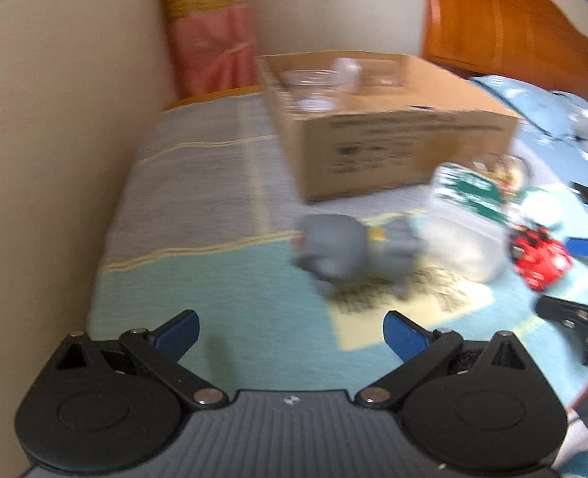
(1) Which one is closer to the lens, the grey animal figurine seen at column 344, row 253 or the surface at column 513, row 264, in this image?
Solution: The grey animal figurine seen at column 344, row 253
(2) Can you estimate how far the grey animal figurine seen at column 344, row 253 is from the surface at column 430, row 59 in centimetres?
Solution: About 109.4 cm
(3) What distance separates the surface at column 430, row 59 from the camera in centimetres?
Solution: About 83.0 cm
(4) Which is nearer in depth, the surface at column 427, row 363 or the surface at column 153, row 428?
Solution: The surface at column 153, row 428
